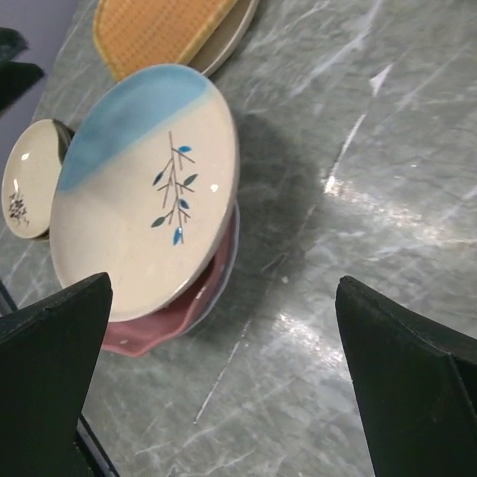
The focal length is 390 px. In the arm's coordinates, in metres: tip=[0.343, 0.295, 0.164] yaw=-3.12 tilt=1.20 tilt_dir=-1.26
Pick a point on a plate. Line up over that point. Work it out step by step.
Plate: pixel (228, 36)
Spot straight below the gripper: (361, 301)
Offset right in the image ~ -0.097 m
Offset up in the image ~ 0.242 m
Image right, in the arm's axes = (cos(yaw), sin(yaw)) = (cos(-3.12), sin(-3.12)) = (-1.000, -0.022)
Image up, in the arm's axes = (-sin(yaw), cos(yaw)) = (0.022, -1.000)
Move = offset right * image right + offset up * image up = -0.097 * (-1.000, -0.022) + 0.242 * (0.022, -1.000) = (0.102, -0.240) m
Goal = tip + move = (0.343, 0.295) + (0.102, -0.240) = (0.445, 0.055) m
Length of the move = sqrt(0.102**2 + (-0.240)**2) = 0.261 m
Lined up to begin with (within 0.02 m)? 0.261 >= 0.02, so no
